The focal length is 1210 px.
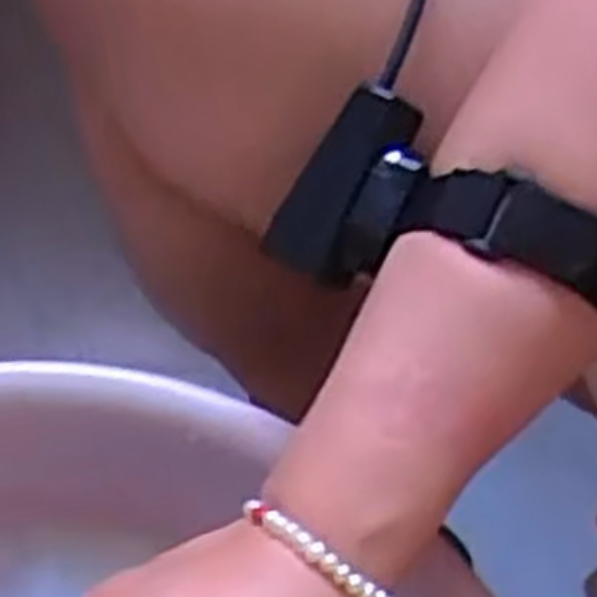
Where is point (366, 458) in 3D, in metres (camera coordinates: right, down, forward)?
(0.021, 0.049, 0.370)

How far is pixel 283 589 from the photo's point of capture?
36.1 centimetres

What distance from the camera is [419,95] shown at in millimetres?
451

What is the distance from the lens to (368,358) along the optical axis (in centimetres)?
39.0

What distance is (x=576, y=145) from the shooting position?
1.308ft

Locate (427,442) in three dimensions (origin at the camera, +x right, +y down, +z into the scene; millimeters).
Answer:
(39, 44, 370)

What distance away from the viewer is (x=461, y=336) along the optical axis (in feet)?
1.233

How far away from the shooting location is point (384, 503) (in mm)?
366

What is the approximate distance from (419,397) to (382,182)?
0.265ft

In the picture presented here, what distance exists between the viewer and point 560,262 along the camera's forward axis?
0.378m

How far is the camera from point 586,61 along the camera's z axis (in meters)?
0.394

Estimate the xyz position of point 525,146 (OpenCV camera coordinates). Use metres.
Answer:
(0.072, -0.048, 0.399)

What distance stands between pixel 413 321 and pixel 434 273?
1.7 centimetres

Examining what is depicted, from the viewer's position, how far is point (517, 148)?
0.399 metres

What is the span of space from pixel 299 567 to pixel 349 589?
0.054ft
